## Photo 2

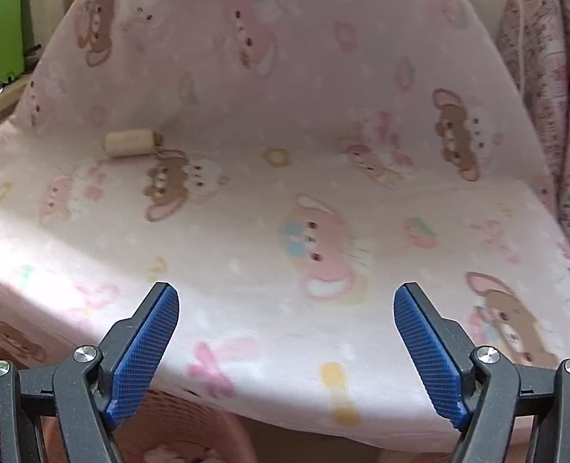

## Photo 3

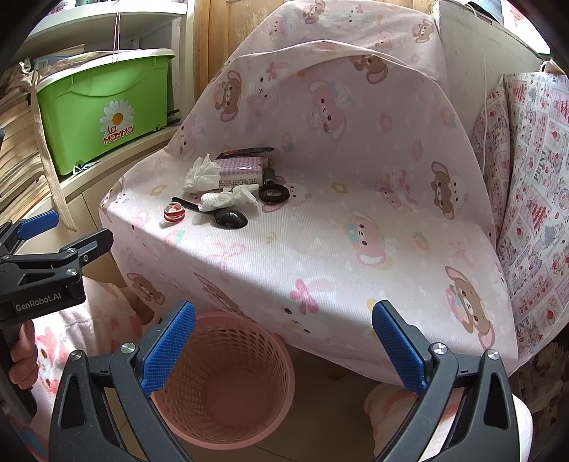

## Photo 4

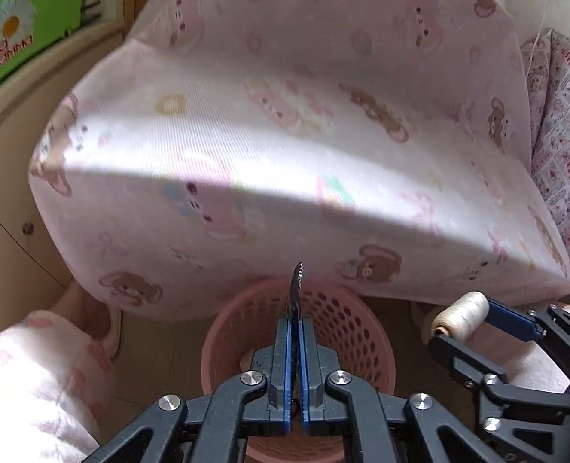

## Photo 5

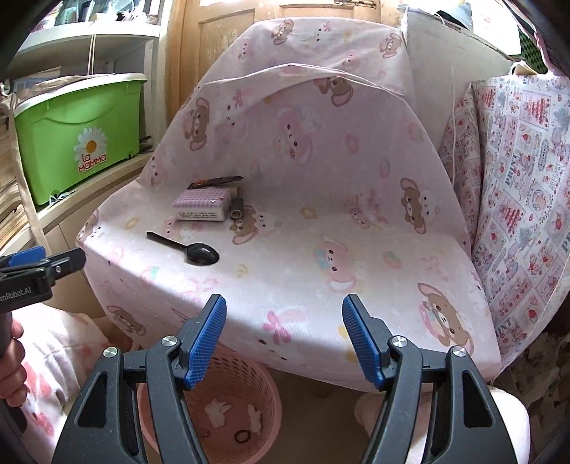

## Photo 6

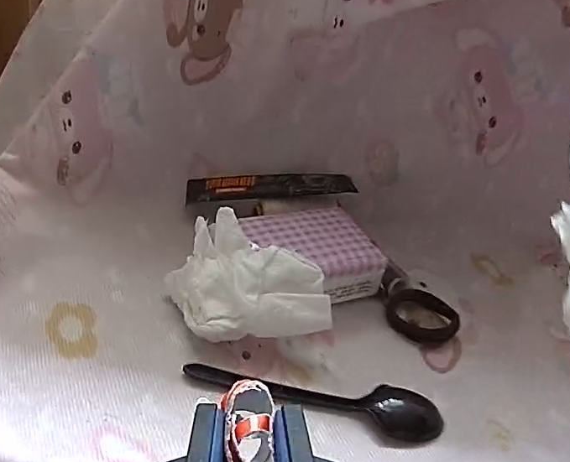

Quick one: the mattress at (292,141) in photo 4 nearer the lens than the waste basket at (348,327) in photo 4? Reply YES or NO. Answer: YES
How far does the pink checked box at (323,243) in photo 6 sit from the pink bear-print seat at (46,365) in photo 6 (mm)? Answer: ~145 mm
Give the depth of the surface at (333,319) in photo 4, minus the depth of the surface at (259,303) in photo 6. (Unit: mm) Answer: 161 mm
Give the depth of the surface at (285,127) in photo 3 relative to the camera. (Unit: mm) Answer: ~301 mm
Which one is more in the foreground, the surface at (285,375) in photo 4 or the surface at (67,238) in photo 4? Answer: the surface at (285,375) in photo 4
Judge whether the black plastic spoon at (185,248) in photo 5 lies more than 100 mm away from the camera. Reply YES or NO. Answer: YES
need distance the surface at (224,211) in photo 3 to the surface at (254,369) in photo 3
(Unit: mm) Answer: ~414 mm
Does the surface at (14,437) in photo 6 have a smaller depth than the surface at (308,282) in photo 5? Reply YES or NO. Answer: YES
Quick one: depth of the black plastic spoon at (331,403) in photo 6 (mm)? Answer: ~210 mm
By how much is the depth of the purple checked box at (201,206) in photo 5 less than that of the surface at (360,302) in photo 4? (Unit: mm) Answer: 68 mm
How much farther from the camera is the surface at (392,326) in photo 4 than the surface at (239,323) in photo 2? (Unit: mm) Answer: 395 mm
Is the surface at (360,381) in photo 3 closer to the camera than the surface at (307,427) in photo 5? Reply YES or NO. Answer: NO
